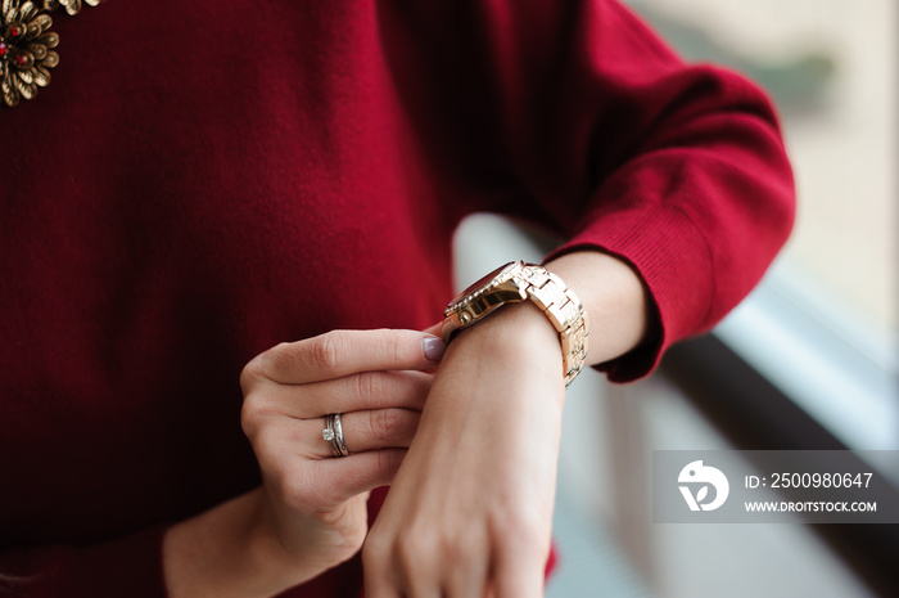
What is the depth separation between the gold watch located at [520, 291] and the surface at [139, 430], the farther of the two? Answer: 0.094 m
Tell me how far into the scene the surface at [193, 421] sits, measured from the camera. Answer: 0.534 m
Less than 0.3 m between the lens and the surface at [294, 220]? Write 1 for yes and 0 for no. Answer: 0
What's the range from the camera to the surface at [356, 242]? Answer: 0.521 m
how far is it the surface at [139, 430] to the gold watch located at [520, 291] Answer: 0.225 m
